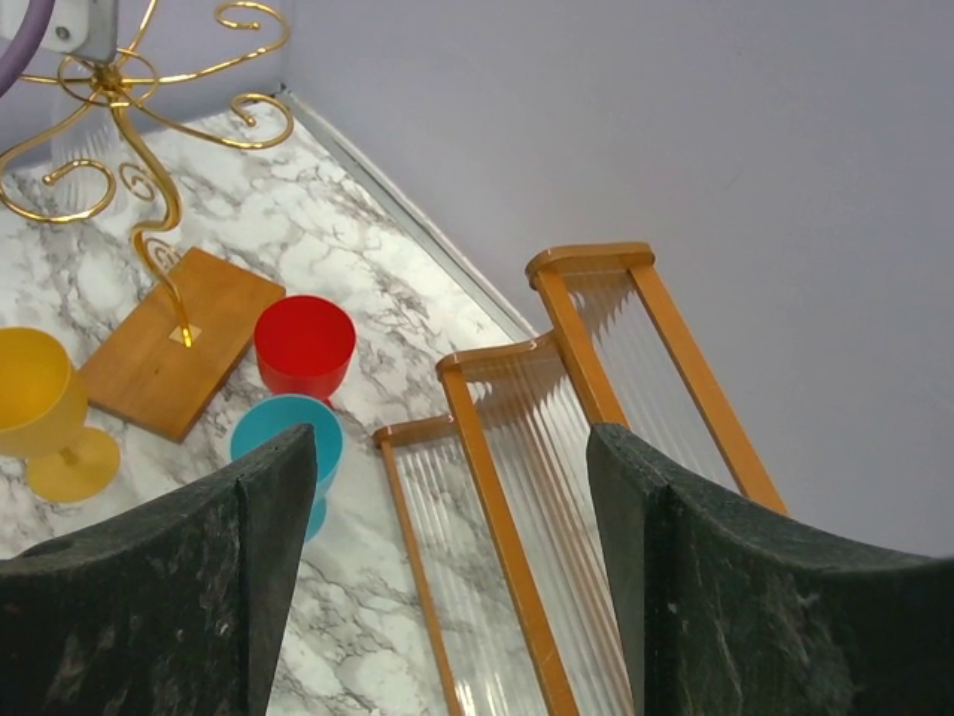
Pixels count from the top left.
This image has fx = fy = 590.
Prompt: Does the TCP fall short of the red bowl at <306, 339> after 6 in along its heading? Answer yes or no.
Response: yes

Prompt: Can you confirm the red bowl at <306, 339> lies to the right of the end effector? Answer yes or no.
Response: no

